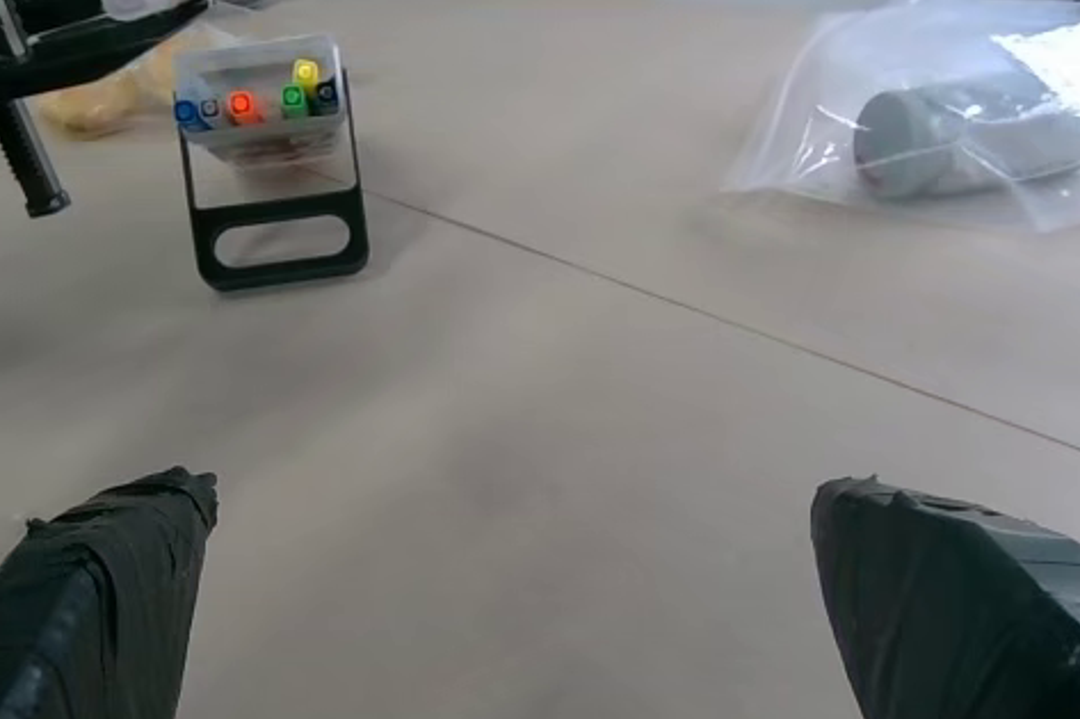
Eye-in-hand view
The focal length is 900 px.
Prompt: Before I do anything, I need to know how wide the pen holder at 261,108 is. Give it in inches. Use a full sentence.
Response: The pen holder at 261,108 is roughly 3.2 inches across.

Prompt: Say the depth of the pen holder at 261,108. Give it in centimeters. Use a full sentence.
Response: The z-distance from the camera to the pen holder at 261,108 is 38.2 centimeters.

